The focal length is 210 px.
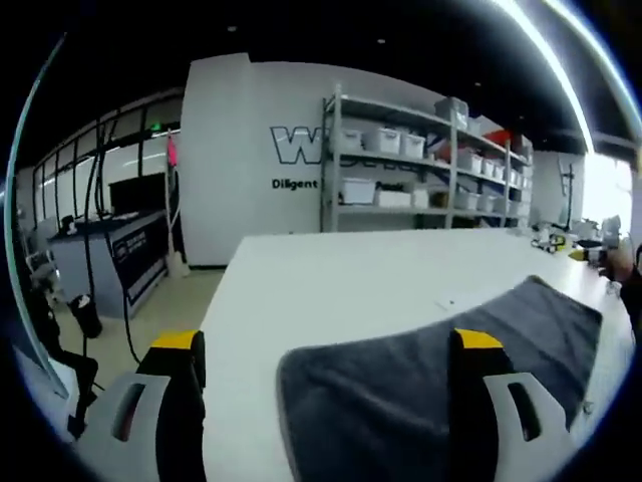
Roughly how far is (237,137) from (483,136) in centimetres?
419.1

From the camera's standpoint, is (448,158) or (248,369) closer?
(248,369)

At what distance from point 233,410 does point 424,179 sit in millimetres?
3217

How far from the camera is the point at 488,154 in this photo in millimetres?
2885

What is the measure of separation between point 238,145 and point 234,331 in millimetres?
2324

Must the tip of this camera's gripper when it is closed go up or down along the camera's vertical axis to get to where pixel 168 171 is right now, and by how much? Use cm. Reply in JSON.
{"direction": "up", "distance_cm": 76.4}

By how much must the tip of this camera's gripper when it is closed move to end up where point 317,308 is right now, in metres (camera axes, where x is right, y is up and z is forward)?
(-0.011, -0.073, 0.247)

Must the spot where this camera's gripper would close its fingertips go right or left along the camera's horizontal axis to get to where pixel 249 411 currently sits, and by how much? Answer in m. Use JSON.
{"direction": "left", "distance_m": 0.078}

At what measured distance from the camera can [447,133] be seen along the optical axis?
2.30 meters

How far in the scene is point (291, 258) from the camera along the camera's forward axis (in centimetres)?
61.1

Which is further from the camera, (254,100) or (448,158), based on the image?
(448,158)

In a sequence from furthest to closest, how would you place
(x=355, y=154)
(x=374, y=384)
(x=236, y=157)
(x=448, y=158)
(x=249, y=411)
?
1. (x=448, y=158)
2. (x=236, y=157)
3. (x=355, y=154)
4. (x=374, y=384)
5. (x=249, y=411)

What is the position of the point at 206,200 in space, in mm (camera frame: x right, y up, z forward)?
(-1355, 454, 2130)

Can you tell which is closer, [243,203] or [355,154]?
[355,154]

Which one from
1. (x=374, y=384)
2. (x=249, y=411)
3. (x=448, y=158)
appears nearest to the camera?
(x=249, y=411)

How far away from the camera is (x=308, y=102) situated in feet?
7.06

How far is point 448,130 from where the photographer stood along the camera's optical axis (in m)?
2.17

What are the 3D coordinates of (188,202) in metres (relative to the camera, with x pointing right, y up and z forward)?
(-1.575, 0.435, 2.059)

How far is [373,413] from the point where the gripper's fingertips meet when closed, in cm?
14.6

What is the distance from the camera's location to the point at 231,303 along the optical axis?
36.8 centimetres

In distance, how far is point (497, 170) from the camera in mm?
2392

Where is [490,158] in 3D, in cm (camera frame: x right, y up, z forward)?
(314.4, 156.0, 292.2)

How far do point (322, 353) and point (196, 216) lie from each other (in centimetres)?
243.4

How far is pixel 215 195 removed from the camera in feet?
7.07

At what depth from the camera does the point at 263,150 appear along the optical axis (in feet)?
7.19

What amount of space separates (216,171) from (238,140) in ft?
1.41

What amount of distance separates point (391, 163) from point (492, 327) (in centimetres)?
265.9
